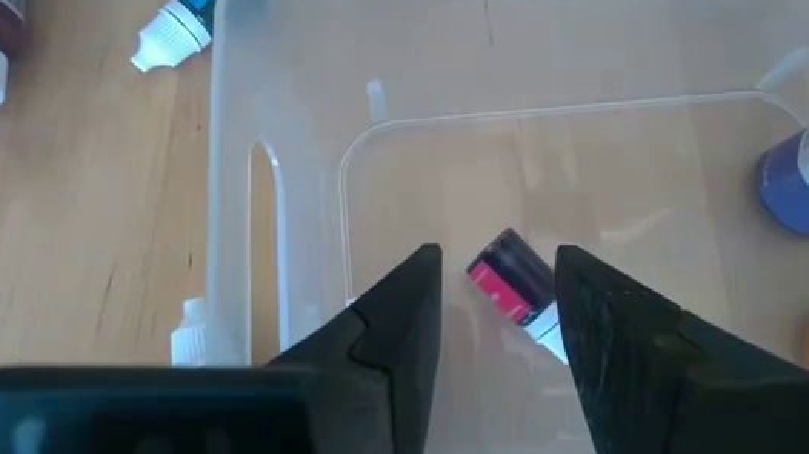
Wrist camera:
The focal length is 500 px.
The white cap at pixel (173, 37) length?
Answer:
2.6 cm
